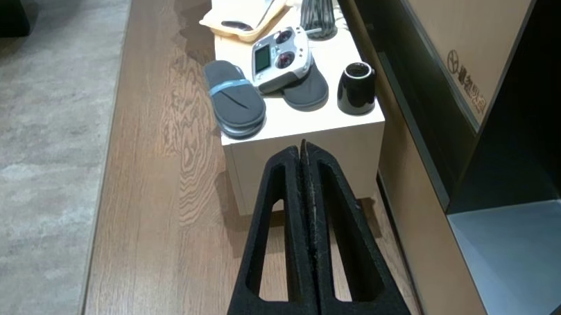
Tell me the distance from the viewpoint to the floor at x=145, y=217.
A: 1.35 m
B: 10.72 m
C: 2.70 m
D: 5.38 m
A
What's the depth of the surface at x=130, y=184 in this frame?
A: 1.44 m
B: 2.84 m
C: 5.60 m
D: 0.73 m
A
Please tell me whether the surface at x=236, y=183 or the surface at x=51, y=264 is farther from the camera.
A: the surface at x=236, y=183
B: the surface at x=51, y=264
B
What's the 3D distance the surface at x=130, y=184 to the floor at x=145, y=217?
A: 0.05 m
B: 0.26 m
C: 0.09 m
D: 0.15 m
D
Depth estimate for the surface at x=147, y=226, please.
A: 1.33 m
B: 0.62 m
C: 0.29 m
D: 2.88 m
A
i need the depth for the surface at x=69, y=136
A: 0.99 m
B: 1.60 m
B
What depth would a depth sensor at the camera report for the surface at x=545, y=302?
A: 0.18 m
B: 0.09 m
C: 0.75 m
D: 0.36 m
C
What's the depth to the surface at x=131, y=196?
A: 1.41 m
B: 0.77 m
A
